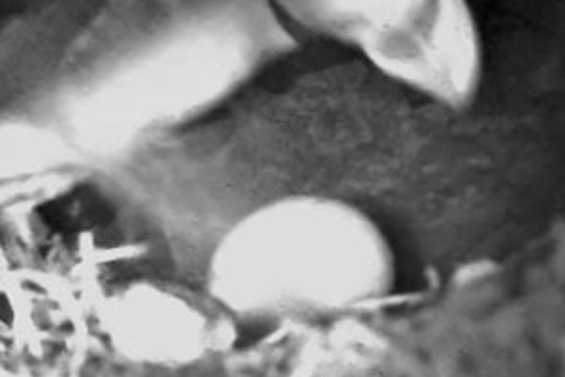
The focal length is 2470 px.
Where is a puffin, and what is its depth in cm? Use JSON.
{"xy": [187, 45], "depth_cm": 90.1}
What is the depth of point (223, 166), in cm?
89.9
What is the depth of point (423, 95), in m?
0.880
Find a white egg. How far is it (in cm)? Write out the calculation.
Location: (300, 260)
Edge pixels: (208, 276), (389, 249)
Apparent size = √((389 − 208)² + (276 − 249)²) = 183 px
Real size ≈ 6.1 cm
Depth = focal length × real size / apparent size = 2470 × 6.1 / 183 = 82.3 cm
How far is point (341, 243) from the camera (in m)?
0.819
